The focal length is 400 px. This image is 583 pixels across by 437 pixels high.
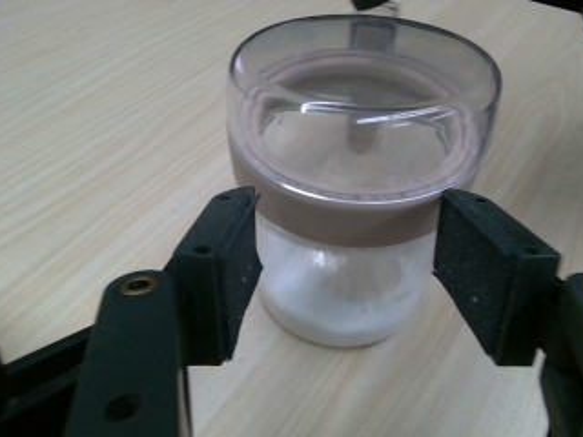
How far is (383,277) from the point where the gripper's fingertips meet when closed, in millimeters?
39

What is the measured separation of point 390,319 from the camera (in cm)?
16.4

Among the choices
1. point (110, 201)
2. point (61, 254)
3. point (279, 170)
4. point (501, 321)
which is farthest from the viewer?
point (110, 201)

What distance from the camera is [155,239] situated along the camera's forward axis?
8.35 inches

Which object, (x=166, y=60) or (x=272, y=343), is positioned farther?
(x=166, y=60)

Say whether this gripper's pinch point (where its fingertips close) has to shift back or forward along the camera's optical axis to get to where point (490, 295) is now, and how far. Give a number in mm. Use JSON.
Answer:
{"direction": "back", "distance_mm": 34}

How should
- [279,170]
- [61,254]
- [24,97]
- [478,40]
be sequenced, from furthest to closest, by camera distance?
[478,40], [24,97], [61,254], [279,170]

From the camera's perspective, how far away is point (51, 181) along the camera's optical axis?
24.3 cm

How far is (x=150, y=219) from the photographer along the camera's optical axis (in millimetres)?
221

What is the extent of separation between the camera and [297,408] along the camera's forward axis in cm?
15.6

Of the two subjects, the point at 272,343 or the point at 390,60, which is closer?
the point at 390,60

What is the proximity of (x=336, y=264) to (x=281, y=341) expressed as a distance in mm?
54

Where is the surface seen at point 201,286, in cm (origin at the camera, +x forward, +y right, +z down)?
(7.6, -1.7, 1.3)

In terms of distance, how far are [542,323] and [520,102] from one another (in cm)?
26.1

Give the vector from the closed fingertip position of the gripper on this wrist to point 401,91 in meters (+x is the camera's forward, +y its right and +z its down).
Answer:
(0.016, 0.018, -0.043)

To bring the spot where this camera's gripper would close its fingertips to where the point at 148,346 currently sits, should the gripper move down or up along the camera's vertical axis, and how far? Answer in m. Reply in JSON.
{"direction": "down", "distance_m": 0.017}

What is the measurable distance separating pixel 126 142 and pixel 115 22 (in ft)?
0.587

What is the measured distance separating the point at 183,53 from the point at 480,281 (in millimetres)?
321

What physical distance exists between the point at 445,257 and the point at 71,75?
32.5 centimetres

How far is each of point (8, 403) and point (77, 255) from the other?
0.160 meters

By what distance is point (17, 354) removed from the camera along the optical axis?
0.176 m

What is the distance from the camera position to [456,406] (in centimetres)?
15.3

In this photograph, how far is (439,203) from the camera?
0.104 m

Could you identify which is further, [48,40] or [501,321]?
[48,40]

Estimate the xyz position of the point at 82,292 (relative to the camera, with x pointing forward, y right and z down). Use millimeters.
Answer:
(194, -98, 35)

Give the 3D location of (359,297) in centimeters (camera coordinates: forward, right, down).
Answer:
(15.1, 2.7, 3.1)

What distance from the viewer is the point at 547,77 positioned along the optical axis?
29.8 cm
